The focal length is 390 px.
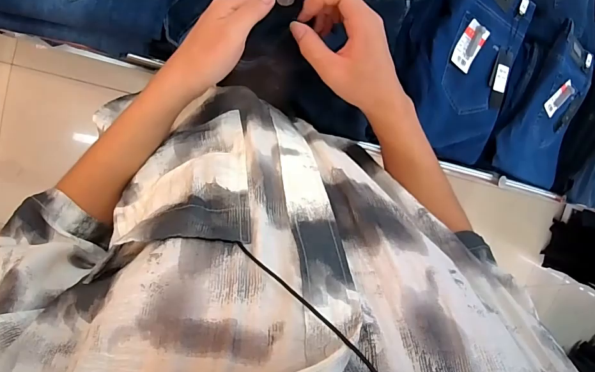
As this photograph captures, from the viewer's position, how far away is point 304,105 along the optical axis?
1.750ft

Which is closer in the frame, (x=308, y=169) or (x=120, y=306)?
(x=120, y=306)

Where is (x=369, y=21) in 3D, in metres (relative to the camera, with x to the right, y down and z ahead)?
(0.064, -0.140, 0.314)

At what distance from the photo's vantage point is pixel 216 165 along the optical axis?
301 mm

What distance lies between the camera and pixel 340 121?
555mm

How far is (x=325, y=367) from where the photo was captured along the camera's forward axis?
0.548ft

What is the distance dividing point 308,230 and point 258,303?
7.1 cm

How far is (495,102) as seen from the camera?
682 mm

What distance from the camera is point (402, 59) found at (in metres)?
0.61

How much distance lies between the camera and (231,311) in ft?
0.66

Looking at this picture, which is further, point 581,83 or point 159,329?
point 581,83

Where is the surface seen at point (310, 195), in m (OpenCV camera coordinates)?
(0.009, 0.007, 0.290)

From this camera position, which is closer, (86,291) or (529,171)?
(86,291)

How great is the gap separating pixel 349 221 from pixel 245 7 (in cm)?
19.4

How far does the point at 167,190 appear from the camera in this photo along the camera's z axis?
0.994ft

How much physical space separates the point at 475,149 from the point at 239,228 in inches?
23.92

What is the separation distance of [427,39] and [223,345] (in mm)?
577

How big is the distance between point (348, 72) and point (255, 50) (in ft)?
0.30

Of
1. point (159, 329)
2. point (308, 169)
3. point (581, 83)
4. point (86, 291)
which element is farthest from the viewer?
point (581, 83)

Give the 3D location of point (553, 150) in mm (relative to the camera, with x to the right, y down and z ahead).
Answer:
(642, -71, 826)

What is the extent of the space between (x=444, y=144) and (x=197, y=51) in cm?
51.0

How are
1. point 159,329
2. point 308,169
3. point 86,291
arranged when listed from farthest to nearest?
point 308,169
point 86,291
point 159,329

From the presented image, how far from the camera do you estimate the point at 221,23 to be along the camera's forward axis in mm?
296
